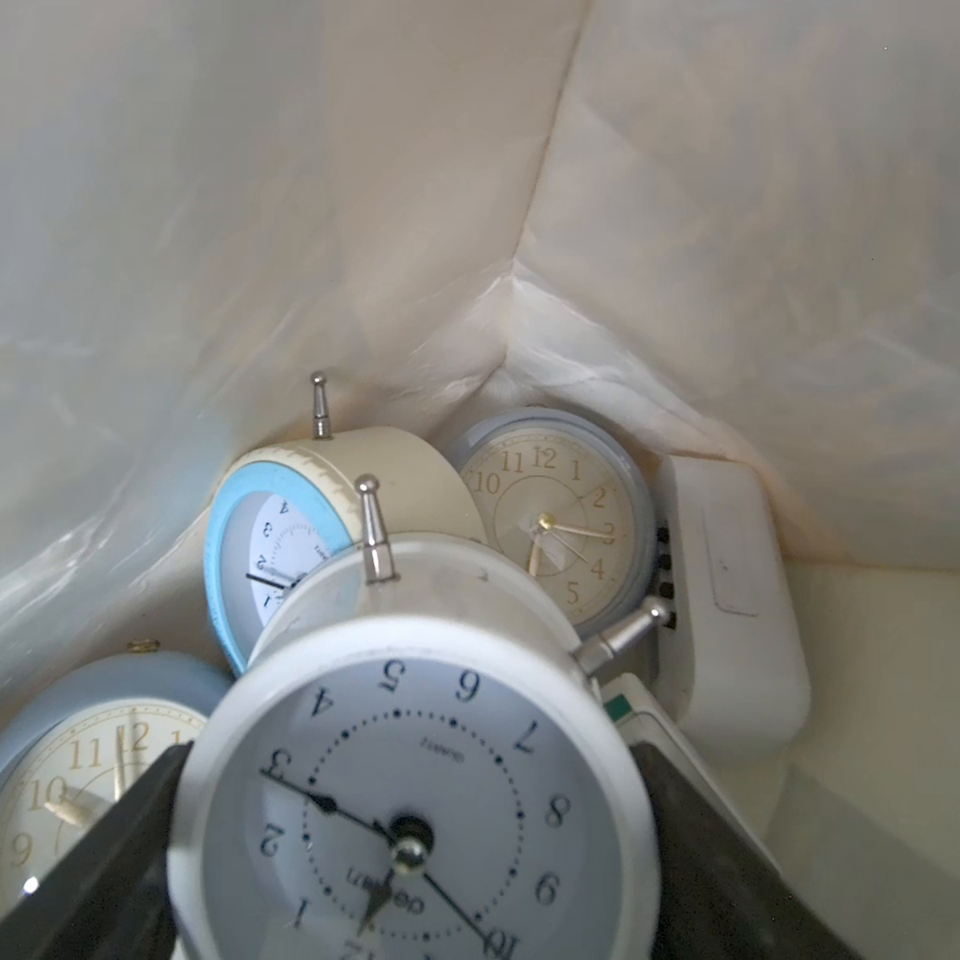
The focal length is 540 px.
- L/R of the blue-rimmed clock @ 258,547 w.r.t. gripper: left
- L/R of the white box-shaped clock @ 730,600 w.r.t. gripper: right
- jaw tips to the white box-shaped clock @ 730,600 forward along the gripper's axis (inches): 3
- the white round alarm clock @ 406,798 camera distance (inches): 3
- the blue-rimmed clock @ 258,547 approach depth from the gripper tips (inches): 3
